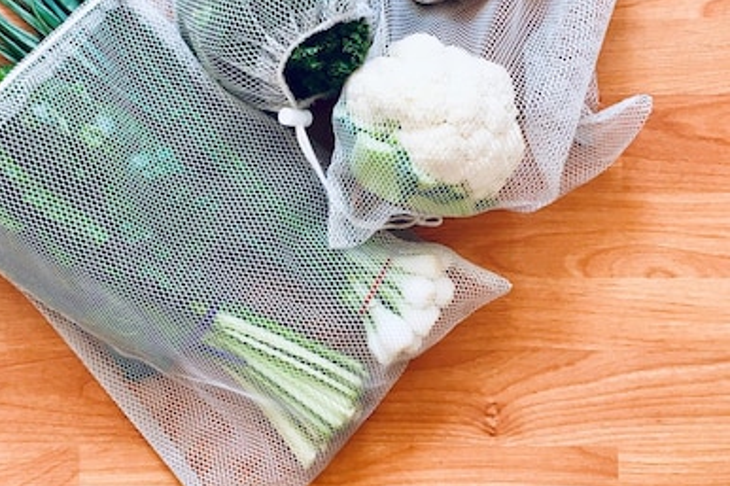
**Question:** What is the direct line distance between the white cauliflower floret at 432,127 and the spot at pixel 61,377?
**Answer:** ~35 cm

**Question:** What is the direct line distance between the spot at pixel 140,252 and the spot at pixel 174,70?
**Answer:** ~13 cm

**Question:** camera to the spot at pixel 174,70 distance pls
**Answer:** ~127 cm

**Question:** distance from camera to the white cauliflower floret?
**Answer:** ~123 cm

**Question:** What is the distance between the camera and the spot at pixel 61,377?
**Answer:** ~136 cm

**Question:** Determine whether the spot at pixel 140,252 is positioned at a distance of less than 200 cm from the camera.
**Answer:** yes

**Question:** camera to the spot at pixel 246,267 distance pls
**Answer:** ~130 cm

